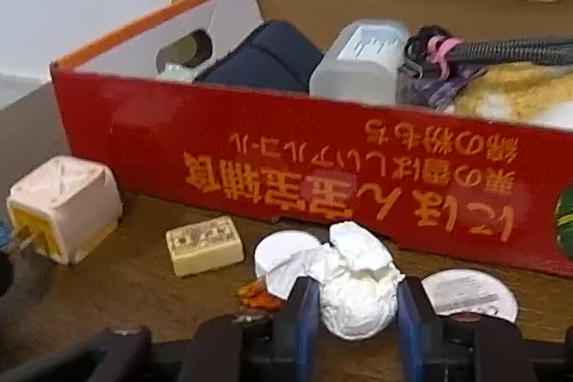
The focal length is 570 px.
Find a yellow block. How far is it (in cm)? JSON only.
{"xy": [205, 248], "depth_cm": 23.4}
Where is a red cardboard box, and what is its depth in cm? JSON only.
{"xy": [357, 171], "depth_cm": 23.1}
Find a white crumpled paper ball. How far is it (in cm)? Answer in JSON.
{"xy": [357, 286], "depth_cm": 14.3}
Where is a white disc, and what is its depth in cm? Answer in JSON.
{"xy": [468, 293], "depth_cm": 20.8}
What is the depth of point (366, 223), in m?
0.245
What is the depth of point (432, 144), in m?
0.213
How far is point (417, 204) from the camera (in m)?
0.230
